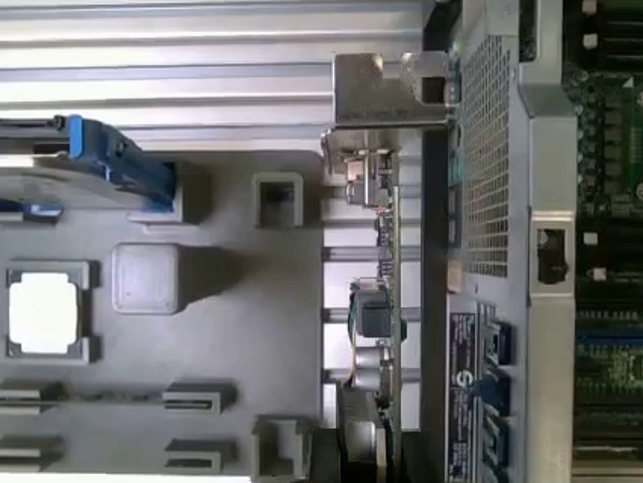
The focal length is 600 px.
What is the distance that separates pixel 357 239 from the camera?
38.4cm

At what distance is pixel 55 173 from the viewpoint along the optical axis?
0.249m

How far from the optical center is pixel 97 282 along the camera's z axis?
14.84 inches

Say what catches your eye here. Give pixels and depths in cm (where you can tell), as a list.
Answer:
- gpu (388, 297)
- case wall (489, 197): 26.9 cm

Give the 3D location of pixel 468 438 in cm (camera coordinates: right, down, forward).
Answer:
(9.0, 12.1, 36.0)

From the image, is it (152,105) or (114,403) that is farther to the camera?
(152,105)

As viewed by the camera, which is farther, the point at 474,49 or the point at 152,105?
the point at 152,105

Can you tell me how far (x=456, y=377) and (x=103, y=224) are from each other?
0.791ft

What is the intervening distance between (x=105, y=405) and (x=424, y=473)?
284 millimetres

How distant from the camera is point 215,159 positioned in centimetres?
38.2

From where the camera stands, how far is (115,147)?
0.824 feet

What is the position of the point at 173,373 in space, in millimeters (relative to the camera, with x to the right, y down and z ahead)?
(-94, 84, 376)

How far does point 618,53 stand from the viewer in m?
0.359

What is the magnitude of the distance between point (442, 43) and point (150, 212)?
203 mm

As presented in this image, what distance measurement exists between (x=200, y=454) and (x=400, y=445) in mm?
250

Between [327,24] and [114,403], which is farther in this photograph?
[327,24]

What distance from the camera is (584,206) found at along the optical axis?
0.360 meters

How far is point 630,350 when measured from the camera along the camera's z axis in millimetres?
357
